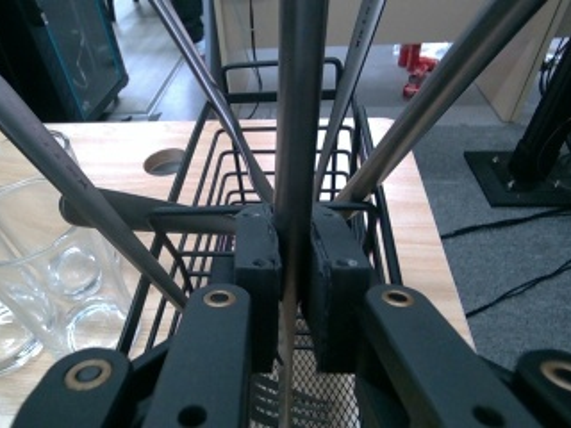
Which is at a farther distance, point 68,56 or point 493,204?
point 68,56

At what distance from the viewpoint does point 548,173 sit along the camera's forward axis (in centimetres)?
138.9

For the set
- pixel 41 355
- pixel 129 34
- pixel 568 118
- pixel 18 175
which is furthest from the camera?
pixel 129 34

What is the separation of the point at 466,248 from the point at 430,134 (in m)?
0.621

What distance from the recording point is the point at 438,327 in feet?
0.214

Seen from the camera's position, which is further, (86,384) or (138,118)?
(138,118)

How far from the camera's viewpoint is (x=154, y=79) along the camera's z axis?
2148mm

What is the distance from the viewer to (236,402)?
0.049 meters

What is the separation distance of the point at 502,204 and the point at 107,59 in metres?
1.788

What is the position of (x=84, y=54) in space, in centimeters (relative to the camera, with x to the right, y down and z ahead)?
(-87.6, -69.7, 161.6)

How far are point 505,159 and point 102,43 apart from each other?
179.2cm

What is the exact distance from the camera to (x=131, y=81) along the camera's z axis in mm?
2145

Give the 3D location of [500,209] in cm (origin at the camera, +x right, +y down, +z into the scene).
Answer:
(69.3, -1.4, 131.2)

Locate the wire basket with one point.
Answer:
(234,168)

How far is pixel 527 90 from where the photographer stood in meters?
1.600

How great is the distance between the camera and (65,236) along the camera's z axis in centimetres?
16.7

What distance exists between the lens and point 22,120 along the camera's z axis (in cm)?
9.2

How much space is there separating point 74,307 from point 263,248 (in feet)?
0.513
